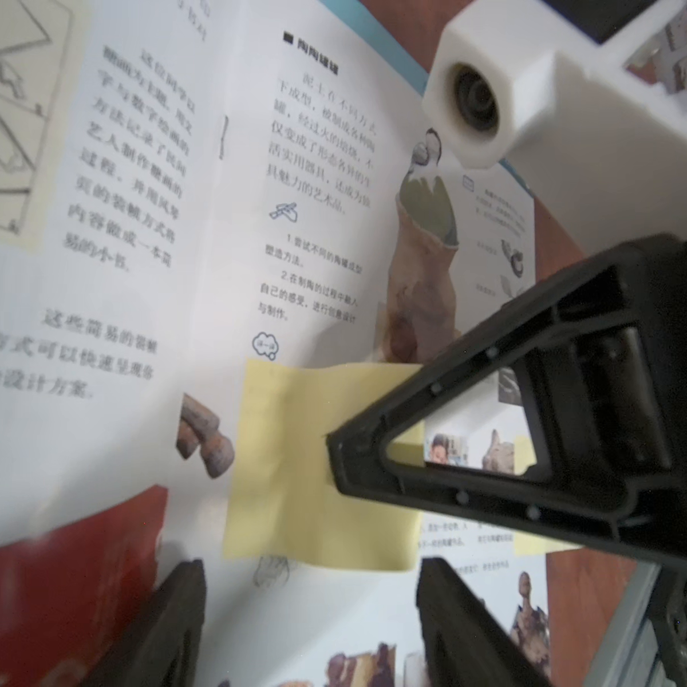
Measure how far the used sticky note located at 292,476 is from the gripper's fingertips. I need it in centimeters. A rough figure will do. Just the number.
2
